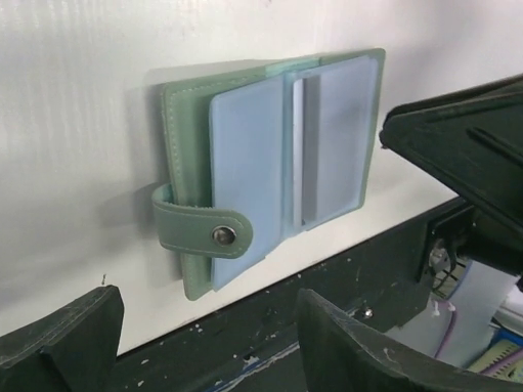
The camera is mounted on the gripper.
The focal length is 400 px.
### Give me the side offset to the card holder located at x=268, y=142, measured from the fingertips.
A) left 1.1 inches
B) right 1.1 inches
B

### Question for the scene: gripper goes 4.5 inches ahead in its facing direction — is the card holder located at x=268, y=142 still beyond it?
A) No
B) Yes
A

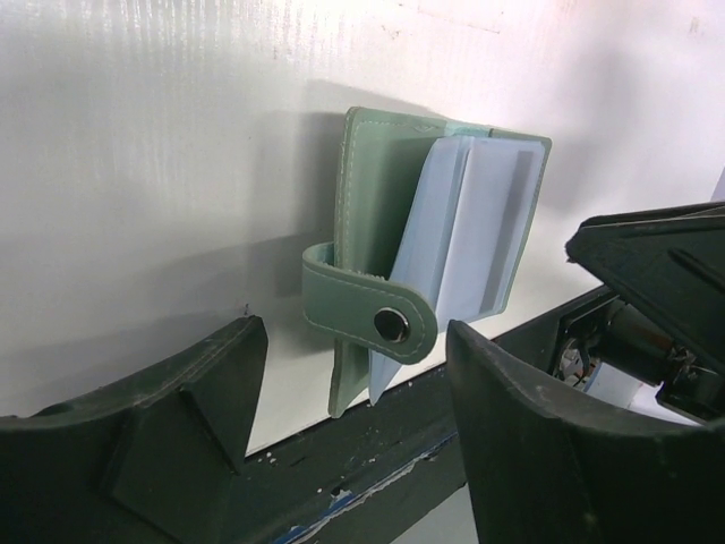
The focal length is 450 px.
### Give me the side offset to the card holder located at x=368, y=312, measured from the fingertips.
right 0.2 inches

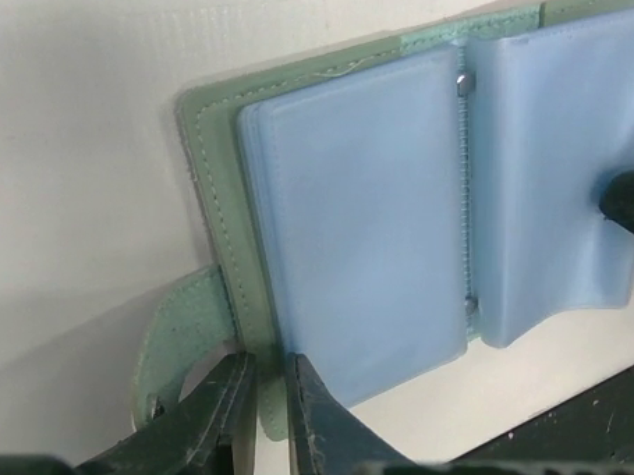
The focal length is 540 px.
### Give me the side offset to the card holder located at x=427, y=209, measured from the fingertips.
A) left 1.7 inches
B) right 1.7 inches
B

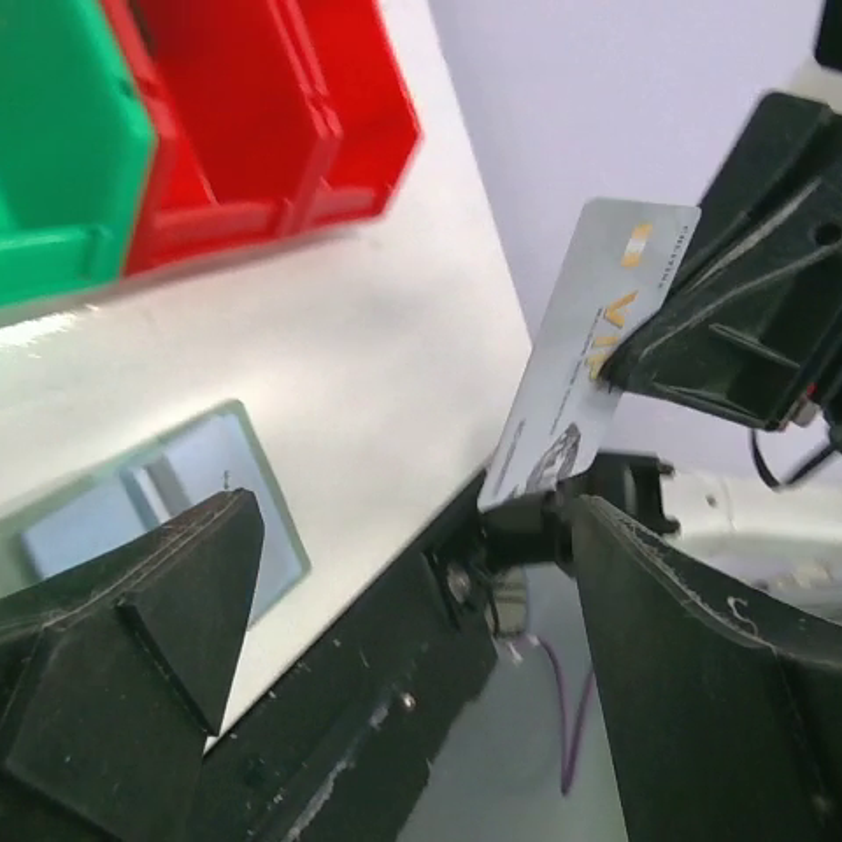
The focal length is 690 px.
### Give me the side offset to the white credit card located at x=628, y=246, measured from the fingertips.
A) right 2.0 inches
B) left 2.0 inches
A

